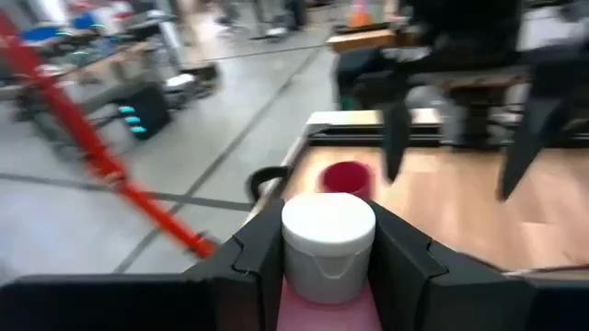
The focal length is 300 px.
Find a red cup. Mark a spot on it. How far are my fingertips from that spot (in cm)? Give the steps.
Where the fingertips would meet: pixel (324, 220), depth ≈ 11.0 cm
Red cup: pixel (346, 177), depth ≈ 45.2 cm
Forward = object depth − fingertip depth = 45.2 − 11.0 = 34.2 cm
Right of the fingertips ≈ 6.5 cm
Down from the fingertips ≈ -0.4 cm
Total distance = √(forward² + right² + down²) = √(34.2² + 6.5² + (-0.4)²) = 34.8 cm
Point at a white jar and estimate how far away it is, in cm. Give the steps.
Position in the image: (328, 219)
Edges: (328, 193), (328, 302)
Span in the image = 302 − 193 = 109 px
Physical span ≈ 3.1 cm
Distance = focal length × physical span / span in the image = 300 × 3.1 / 109 = 8.5 cm
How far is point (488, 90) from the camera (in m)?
0.540
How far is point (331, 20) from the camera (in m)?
5.564
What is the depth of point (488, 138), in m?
0.597
